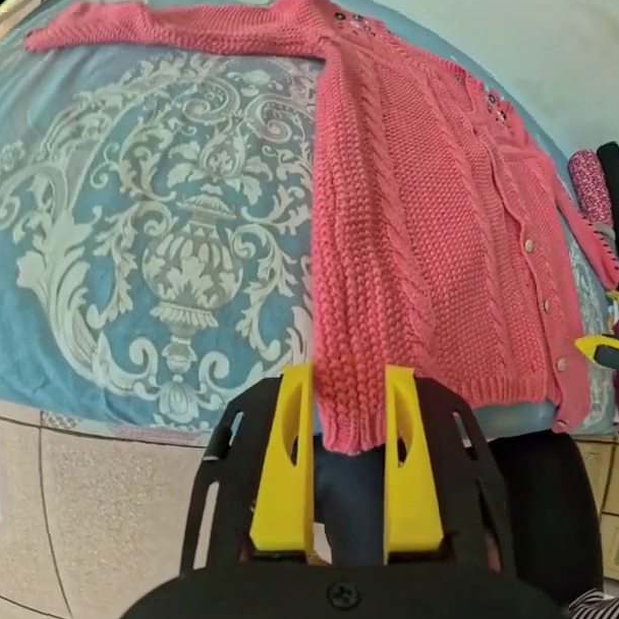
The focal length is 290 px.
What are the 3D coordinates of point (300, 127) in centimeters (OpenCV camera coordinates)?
(-1.3, -17.7, 25.6)

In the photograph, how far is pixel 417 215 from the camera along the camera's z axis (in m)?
0.259

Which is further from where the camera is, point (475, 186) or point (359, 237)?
point (475, 186)

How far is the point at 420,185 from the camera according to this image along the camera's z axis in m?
0.274

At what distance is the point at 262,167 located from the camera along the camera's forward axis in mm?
225

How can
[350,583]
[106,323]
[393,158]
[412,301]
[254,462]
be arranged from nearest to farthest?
[350,583] → [254,462] → [106,323] → [412,301] → [393,158]

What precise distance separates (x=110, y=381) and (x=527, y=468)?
20.14 inches

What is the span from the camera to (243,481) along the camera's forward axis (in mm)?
69

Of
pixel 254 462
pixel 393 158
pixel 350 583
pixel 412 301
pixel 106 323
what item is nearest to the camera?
pixel 350 583

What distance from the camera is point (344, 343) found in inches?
6.88

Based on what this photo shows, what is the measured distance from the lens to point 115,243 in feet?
0.552

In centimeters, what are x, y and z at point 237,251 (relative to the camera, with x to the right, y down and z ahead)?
(-4.9, -4.0, 19.6)

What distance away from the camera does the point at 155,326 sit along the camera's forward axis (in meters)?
0.163

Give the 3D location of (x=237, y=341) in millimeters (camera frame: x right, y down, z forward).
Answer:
(-45, 19, 177)

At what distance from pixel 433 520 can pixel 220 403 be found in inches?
5.75

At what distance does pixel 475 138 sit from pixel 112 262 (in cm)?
46.9

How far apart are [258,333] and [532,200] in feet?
1.677

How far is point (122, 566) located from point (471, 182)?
104.0 cm

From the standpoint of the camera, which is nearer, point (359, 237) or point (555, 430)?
point (359, 237)

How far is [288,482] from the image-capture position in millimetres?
68

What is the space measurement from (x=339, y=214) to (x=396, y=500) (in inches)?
7.48

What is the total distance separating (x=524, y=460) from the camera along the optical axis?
312 mm

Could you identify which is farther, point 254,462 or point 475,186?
point 475,186
